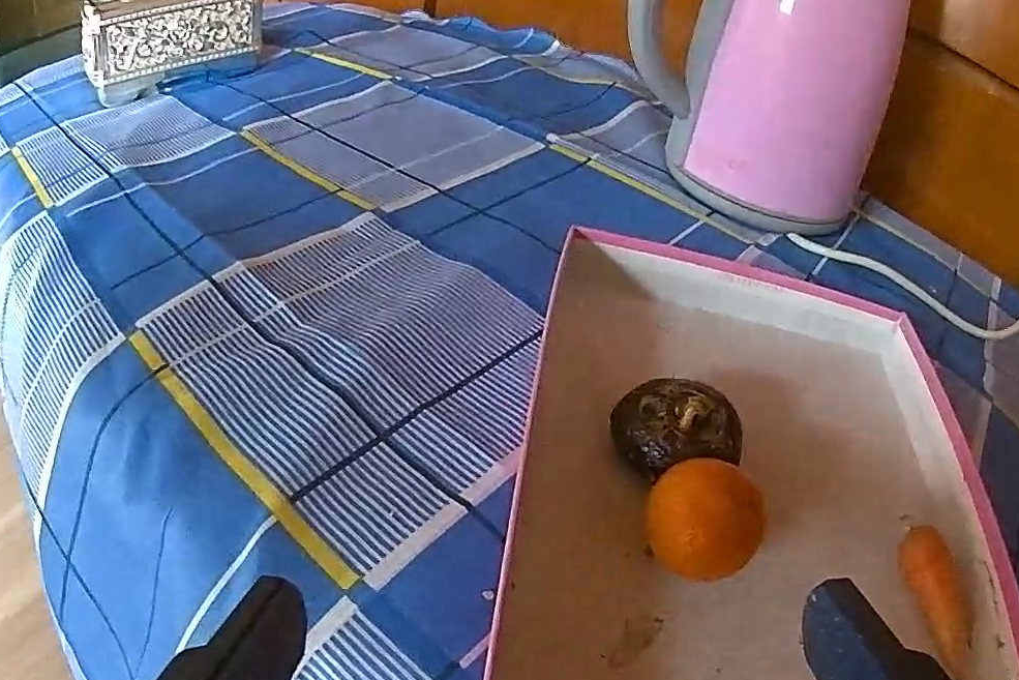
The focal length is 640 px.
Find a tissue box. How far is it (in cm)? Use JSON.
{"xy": [171, 29], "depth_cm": 40.8}
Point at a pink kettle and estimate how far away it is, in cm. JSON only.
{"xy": [776, 45], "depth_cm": 32.0}
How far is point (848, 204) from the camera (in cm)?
39.8
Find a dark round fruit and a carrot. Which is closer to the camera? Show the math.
Dark round fruit: at (675, 425), depth: about 21.7 cm
Carrot: at (933, 591), depth: about 19.7 cm
Depths: 19.7 < 21.7
Closer: carrot
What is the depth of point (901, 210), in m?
0.494
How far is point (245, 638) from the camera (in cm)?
8.4
